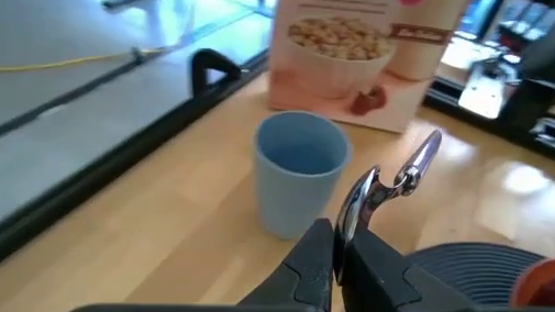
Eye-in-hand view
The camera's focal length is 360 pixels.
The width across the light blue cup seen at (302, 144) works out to 68 millimeters.
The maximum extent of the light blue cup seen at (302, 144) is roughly 110 millimeters.
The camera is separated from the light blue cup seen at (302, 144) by 322 millimeters.
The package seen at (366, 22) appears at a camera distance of 392 millimeters.
